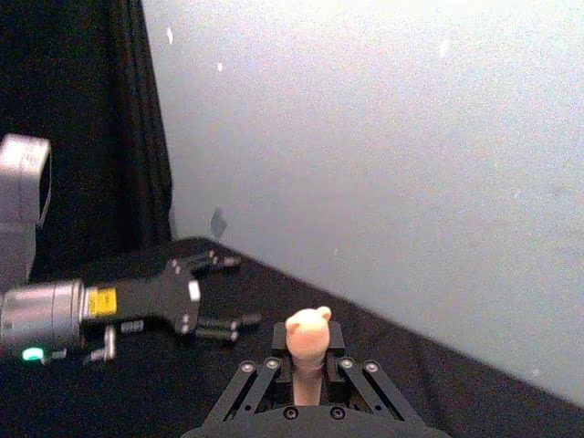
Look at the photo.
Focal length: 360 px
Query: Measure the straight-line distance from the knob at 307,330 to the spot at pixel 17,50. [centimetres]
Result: 87.5 cm
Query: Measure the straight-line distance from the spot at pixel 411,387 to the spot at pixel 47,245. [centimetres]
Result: 81.4 cm
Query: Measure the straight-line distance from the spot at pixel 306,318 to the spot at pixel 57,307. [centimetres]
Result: 24.0 cm
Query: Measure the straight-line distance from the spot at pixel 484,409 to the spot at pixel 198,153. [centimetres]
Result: 68.3 cm
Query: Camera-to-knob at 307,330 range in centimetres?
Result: 13.6 cm
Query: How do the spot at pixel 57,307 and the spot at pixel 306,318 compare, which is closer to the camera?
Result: The spot at pixel 306,318
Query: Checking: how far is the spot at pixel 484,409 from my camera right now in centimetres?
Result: 36.2 cm
